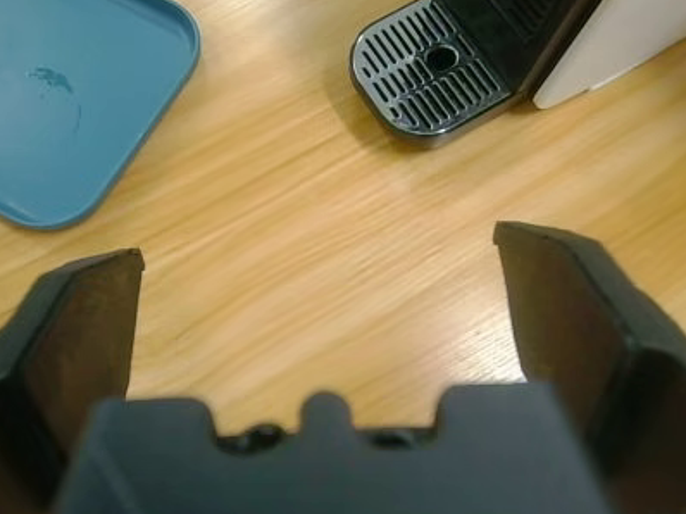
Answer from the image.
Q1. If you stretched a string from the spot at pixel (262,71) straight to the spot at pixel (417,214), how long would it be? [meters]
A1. 0.135 m

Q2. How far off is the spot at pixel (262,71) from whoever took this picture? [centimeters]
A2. 33.2 cm

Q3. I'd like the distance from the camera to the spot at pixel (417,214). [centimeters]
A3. 31.3 cm

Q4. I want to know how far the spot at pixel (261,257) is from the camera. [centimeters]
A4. 29.7 cm

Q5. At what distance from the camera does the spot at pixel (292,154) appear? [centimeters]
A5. 31.8 cm

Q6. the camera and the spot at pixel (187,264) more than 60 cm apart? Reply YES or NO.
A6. NO

